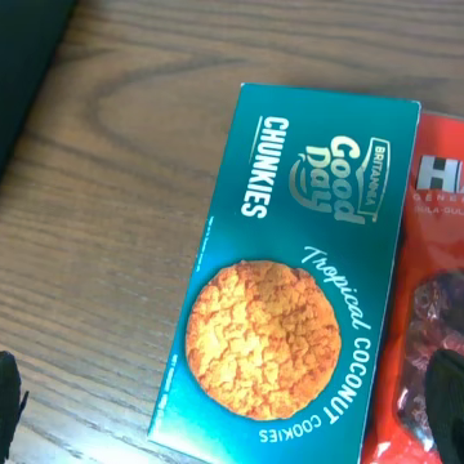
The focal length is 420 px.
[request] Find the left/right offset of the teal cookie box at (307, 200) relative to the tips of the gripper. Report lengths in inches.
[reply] Right 1.5 inches.
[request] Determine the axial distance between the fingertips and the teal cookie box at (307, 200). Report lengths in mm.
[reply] Approximately 92 millimetres.
